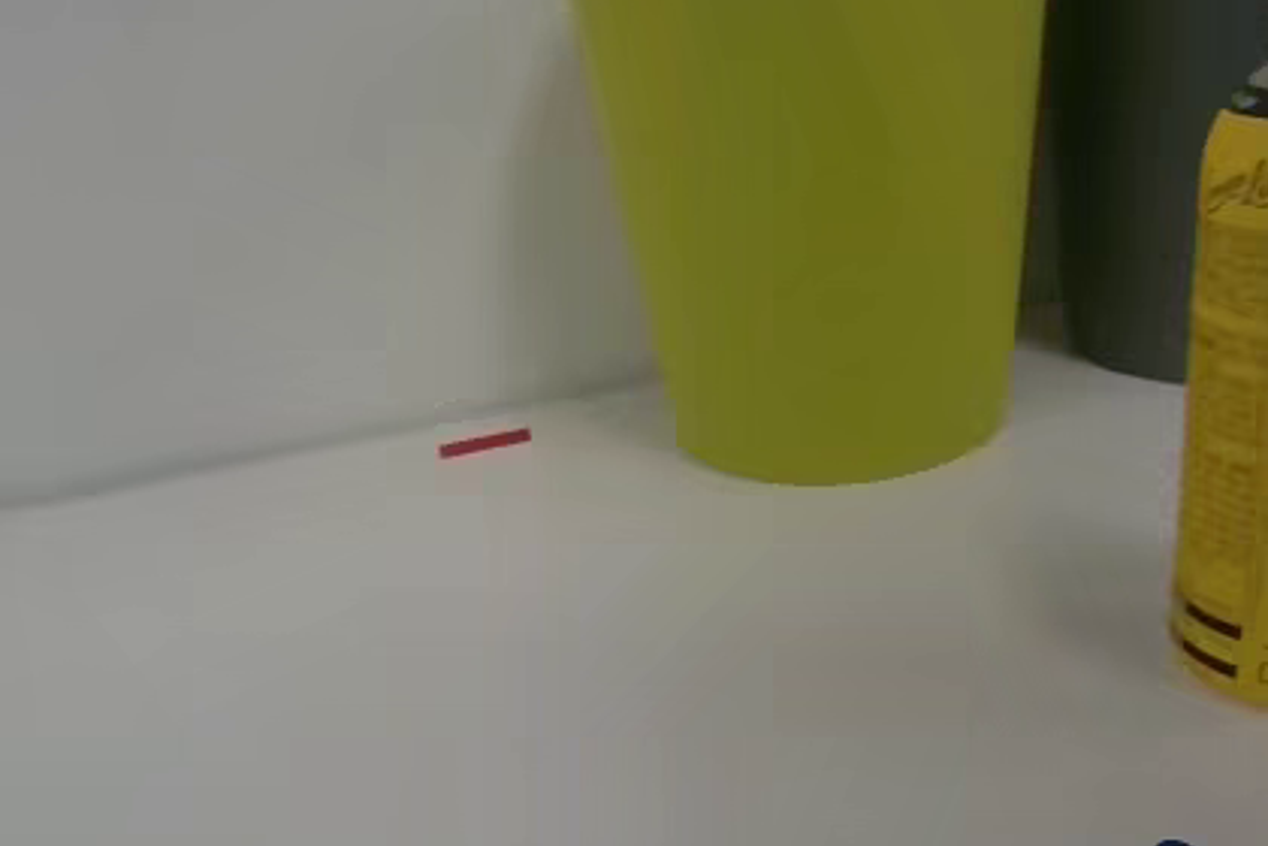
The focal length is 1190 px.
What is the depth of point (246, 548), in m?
0.516
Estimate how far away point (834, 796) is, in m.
0.329
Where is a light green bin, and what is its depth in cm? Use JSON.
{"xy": [822, 158], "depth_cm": 43.4}
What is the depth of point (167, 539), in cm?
53.6
